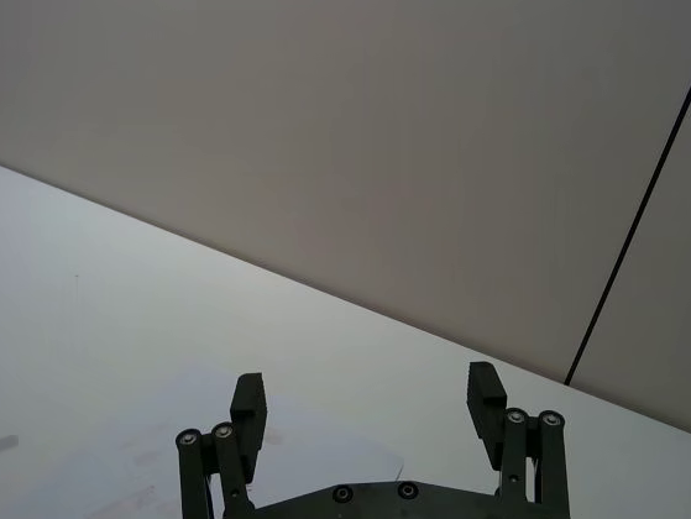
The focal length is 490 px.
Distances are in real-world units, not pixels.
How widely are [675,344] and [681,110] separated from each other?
0.184 metres

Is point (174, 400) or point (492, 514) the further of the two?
point (174, 400)

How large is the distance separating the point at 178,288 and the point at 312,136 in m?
0.211

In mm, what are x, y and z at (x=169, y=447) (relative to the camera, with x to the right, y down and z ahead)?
(-128, 138, 356)

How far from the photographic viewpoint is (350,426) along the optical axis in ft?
1.262

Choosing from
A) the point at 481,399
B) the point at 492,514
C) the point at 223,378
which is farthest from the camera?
the point at 223,378

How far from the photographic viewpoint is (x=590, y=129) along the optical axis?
1.174 feet

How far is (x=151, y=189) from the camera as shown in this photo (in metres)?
0.620

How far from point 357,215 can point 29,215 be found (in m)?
0.420

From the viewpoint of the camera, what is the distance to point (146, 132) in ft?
1.901

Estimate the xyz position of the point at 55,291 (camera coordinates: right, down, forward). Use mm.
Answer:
(-291, 32, 490)

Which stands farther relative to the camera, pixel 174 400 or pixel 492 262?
pixel 492 262

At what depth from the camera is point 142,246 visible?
0.572 metres

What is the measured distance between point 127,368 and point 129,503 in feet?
0.407

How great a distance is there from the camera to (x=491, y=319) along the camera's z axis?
0.458 m

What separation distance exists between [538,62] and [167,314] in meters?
0.393

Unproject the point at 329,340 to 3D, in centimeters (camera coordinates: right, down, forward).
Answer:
(-1.5, 7.7, 46.7)

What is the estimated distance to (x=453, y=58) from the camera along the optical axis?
0.387m

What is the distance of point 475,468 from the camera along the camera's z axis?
0.361 m

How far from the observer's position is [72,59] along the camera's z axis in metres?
0.581

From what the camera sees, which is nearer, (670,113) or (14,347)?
(670,113)

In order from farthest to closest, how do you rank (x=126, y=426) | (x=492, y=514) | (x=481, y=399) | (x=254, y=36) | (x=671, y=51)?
1. (x=254, y=36)
2. (x=126, y=426)
3. (x=671, y=51)
4. (x=481, y=399)
5. (x=492, y=514)
